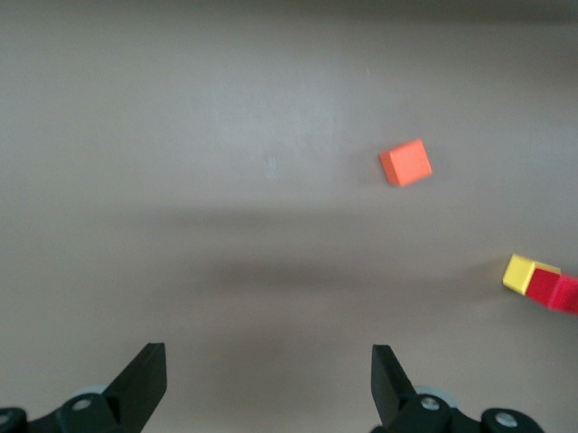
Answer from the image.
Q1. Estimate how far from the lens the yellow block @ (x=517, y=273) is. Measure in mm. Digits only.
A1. 549

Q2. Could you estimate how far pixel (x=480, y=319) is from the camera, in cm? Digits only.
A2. 58.8

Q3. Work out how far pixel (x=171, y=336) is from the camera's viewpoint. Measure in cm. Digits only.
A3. 55.6

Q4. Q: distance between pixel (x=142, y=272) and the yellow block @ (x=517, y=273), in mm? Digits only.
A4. 587

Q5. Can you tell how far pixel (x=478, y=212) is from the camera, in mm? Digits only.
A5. 555

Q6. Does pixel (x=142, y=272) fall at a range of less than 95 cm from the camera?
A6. yes

